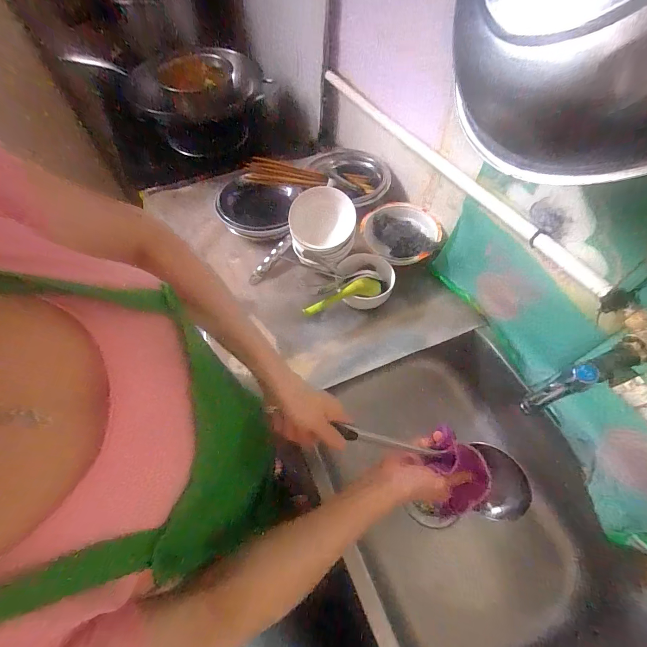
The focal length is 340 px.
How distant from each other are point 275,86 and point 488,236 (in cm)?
66.6

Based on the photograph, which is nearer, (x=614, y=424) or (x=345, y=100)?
(x=614, y=424)

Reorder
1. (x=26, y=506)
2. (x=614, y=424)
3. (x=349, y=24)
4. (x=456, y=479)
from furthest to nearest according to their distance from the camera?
(x=349, y=24)
(x=614, y=424)
(x=456, y=479)
(x=26, y=506)

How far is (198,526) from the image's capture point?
1.087 ft

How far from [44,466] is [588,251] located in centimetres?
54.4

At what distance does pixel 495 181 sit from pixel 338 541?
52.3 cm

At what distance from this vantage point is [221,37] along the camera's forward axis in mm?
806

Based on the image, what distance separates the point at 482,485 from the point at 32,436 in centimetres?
43.1

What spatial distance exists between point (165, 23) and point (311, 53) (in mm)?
375

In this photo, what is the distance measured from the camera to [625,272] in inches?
14.75

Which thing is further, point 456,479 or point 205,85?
point 205,85

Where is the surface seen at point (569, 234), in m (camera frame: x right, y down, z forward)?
(0.314, -0.113, 0.430)

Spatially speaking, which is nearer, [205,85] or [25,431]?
[25,431]

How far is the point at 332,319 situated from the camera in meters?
0.610

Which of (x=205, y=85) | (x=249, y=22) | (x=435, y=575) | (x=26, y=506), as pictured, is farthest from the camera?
(x=205, y=85)

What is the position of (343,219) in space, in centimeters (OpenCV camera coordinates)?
(3.2, -17.1, 55.5)

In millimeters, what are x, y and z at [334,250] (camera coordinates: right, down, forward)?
(19, -123, 569)

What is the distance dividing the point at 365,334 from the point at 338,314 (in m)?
0.062

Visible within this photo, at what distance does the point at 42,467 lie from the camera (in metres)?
0.170

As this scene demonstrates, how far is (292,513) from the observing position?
1.212ft

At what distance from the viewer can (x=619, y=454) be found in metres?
0.457

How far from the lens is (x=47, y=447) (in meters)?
0.175

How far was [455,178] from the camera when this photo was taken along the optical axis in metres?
0.537
